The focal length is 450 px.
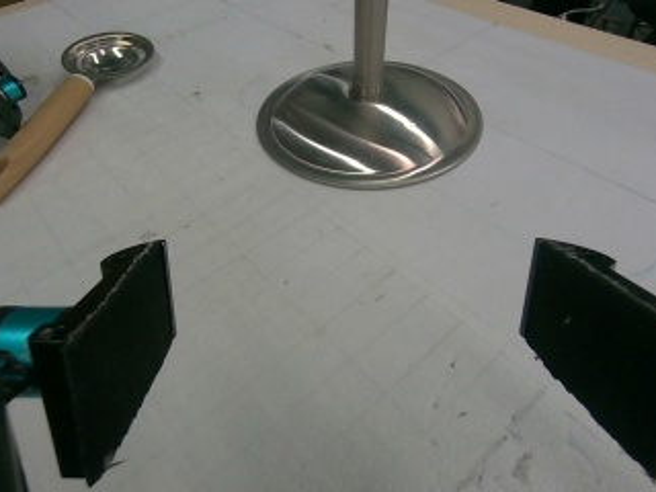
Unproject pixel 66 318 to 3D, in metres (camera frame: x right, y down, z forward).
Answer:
(-0.041, 0.011, 0.067)

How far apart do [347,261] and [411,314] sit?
0.04 metres

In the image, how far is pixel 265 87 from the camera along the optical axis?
12.81 inches

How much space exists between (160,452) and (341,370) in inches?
2.87

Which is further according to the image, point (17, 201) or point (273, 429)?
point (17, 201)

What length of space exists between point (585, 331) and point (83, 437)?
0.290 feet

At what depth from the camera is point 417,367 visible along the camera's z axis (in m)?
0.17

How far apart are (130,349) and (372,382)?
0.373ft

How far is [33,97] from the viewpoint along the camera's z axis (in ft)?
1.09

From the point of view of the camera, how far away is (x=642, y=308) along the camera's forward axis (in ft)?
0.24

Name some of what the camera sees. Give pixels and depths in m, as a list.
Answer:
- spoon (29, 140): 0.270 m

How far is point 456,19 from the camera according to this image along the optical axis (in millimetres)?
384

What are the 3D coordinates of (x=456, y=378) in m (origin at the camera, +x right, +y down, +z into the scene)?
(0.048, 0.050, 0.172)

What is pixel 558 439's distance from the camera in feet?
0.51

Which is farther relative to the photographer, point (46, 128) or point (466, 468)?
point (46, 128)

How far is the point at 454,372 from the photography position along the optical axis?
17.4 cm

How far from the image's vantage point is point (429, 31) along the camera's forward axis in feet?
1.22
